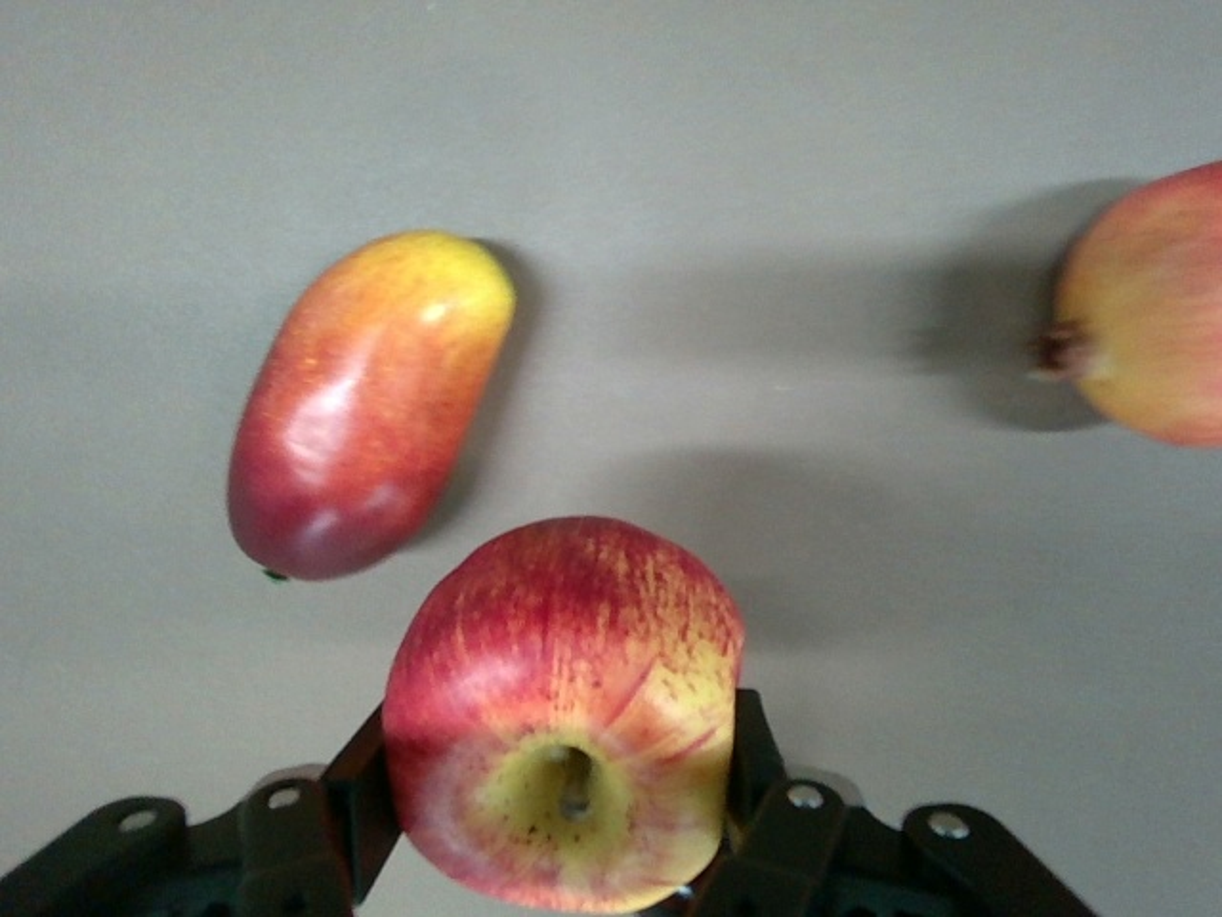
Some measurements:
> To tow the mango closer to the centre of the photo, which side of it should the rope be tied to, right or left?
right
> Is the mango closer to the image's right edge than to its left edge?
no
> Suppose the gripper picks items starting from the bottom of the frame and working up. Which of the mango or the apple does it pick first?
the apple
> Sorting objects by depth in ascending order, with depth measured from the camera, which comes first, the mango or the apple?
the apple
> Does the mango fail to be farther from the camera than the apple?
no
